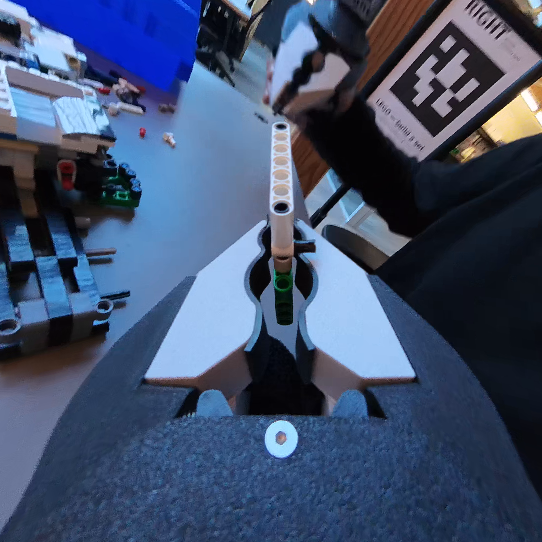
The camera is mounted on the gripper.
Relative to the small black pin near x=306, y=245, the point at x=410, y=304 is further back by 20.6 cm.
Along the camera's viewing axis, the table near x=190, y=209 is 25.0 cm out.
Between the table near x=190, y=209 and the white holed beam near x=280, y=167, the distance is 17.4 cm.
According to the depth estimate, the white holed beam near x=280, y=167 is 9.5 cm from the camera.
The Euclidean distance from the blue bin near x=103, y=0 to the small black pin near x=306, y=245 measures 39.5 cm.
